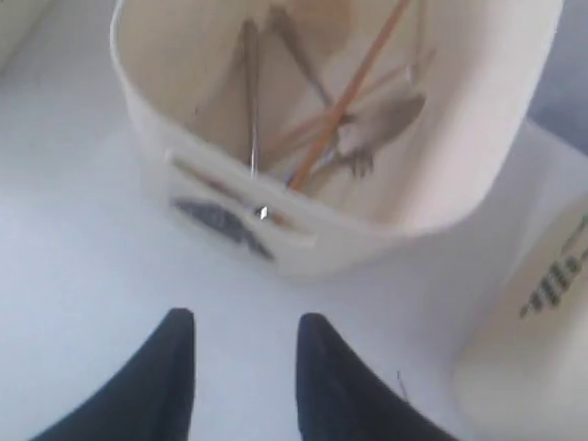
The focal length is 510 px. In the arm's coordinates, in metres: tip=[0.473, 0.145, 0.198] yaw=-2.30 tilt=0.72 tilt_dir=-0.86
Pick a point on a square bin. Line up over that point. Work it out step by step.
Square bin: pixel (507, 362)
Going straight down, the gripper lands at: (212, 392)
Gap right in the image ≈ 0.165 m
Gap up in the image ≈ 0.018 m
Image right, in the arm's axes = (cos(yaw), sin(yaw)) = (cos(-2.30), sin(-2.30)) = (-0.666, -0.746)
Image up, in the arm's axes = (-sin(yaw), cos(yaw)) = (0.746, -0.666)
Move = gap right * image right + gap up * image up = 0.165 * (-0.666, -0.746) + 0.018 * (0.746, -0.666) = (-0.096, -0.135) m
Target = tip + move = (0.473, 0.145) + (-0.096, -0.135) = (0.377, 0.010) m
Distance to move = sqrt((-0.096)^2 + (-0.135)^2) = 0.166 m
Lined up to begin with (within 0.02 m)? 0.166 >= 0.02, so no
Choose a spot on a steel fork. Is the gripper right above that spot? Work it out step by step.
Steel fork: pixel (366, 154)
Going straight down, the gripper lands at: (212, 392)
Gap right in the image ≈ 0.106 m
Gap up in the image ≈ 0.168 m
Image right, in the arm's axes = (cos(yaw), sin(yaw)) = (cos(-2.30), sin(-2.30)) = (-0.666, -0.746)
Image up, in the arm's axes = (-sin(yaw), cos(yaw)) = (0.746, -0.666)
Move = gap right * image right + gap up * image up = 0.106 * (-0.666, -0.746) + 0.168 * (0.746, -0.666) = (0.055, -0.191) m
Target = tip + move = (0.473, 0.145) + (0.055, -0.191) = (0.528, -0.046) m
Distance to move = sqrt(0.055^2 + (-0.191)^2) = 0.199 m
Lined up (within 0.02 m)? 0.199 >= 0.02, so no
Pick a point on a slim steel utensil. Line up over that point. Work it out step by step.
Slim steel utensil: pixel (251, 102)
Going straight down, the gripper lands at: (212, 392)
Gap right in the image ≈ 0.020 m
Gap up in the image ≈ 0.203 m
Image right, in the arm's axes = (cos(yaw), sin(yaw)) = (cos(-2.30), sin(-2.30)) = (-0.666, -0.746)
Image up, in the arm's axes = (-sin(yaw), cos(yaw)) = (0.746, -0.666)
Move = gap right * image right + gap up * image up = 0.020 * (-0.666, -0.746) + 0.203 * (0.746, -0.666) = (0.138, -0.150) m
Target = tip + move = (0.473, 0.145) + (0.138, -0.150) = (0.611, -0.005) m
Distance to move = sqrt(0.138^2 + (-0.150)^2) = 0.204 m
Lined up to begin with (within 0.02 m)? 0.204 >= 0.02, so no
